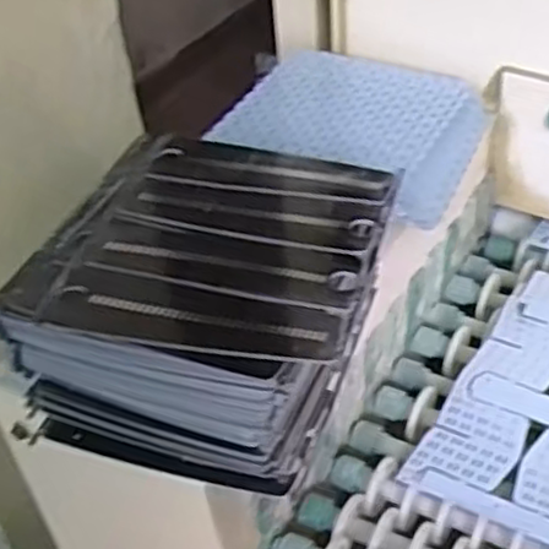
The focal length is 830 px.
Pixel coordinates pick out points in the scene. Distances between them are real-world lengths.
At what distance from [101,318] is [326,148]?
0.247 m

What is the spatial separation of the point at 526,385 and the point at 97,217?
311mm

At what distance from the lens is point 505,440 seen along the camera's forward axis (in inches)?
20.96

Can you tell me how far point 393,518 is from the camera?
0.501 meters

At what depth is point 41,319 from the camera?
15.52 inches

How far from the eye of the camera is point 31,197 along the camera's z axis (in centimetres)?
84.3

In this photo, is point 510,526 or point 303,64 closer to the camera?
point 510,526

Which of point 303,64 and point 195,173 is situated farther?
point 303,64

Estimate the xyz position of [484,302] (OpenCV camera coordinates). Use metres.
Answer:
(0.171, 0.022, 0.665)

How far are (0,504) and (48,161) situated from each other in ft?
1.234

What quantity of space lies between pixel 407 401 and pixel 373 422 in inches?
1.15

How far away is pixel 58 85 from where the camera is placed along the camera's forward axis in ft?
2.753

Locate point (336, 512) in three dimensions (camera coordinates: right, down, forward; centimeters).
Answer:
(3.9, 15.3, 51.9)

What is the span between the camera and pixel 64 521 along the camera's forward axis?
56.8 centimetres

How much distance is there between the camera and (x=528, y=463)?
20.31 inches

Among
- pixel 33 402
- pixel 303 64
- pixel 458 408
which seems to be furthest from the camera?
pixel 303 64

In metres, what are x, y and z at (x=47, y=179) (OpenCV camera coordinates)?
(-0.214, -0.087, 0.854)

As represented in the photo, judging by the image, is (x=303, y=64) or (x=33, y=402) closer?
(x=33, y=402)

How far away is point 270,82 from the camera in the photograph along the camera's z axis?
666 millimetres

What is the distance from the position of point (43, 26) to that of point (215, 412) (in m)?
0.522

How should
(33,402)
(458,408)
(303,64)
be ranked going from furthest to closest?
(303,64) > (458,408) > (33,402)

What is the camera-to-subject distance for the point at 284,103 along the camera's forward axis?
2.112ft

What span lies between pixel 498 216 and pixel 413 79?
0.167 meters
